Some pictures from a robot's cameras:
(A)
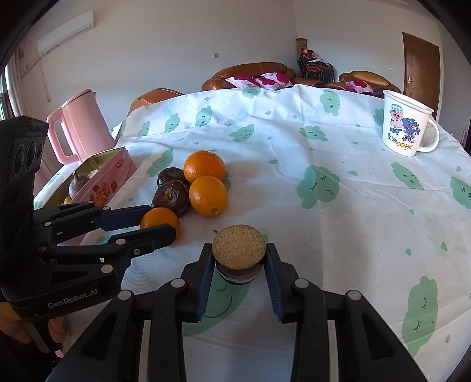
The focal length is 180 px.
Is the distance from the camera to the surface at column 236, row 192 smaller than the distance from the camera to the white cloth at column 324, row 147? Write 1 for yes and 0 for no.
1

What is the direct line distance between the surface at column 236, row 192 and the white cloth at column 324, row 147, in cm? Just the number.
15.1

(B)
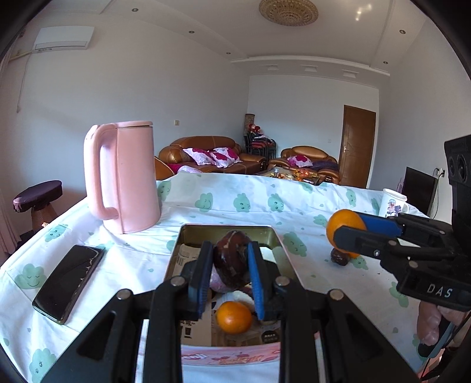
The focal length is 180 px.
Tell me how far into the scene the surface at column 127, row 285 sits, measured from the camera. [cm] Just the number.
19.2

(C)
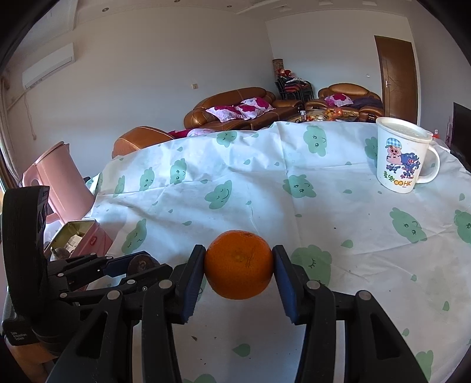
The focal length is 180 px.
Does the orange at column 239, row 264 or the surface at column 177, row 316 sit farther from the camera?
orange at column 239, row 264

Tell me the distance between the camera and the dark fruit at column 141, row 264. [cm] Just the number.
15.4

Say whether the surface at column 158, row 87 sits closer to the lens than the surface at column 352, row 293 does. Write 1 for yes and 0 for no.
0

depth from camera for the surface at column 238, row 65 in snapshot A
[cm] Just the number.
232.9

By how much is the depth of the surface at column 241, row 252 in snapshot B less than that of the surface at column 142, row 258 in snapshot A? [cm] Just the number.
2.7

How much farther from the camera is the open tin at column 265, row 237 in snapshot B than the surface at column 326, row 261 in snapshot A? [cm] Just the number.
18.0

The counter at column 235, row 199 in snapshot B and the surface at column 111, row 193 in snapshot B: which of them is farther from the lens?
counter at column 235, row 199 in snapshot B

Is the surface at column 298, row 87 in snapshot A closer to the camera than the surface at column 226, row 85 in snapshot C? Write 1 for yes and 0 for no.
1

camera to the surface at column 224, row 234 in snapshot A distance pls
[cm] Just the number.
11.8

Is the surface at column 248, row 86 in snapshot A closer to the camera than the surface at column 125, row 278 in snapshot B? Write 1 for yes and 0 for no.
0

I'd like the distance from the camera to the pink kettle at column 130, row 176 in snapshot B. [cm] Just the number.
29.3

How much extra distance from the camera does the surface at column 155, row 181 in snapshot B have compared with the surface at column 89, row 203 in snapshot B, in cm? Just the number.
13.7

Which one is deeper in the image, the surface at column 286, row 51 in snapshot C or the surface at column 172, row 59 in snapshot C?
surface at column 286, row 51 in snapshot C

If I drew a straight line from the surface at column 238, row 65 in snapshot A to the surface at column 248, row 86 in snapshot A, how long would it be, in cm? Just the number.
74.4

